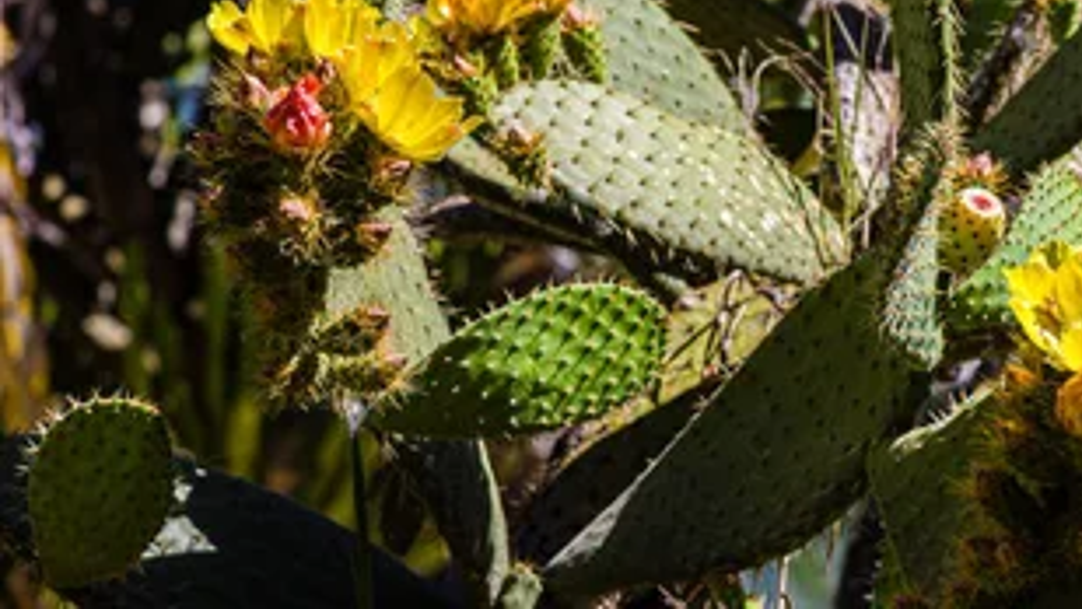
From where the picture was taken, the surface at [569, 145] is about 1.7 m away.
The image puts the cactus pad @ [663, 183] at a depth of 1.7 m.
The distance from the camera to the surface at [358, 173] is 1.6 m.
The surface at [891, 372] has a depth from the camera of 1.6 m.
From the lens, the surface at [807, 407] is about 1.7 m away.
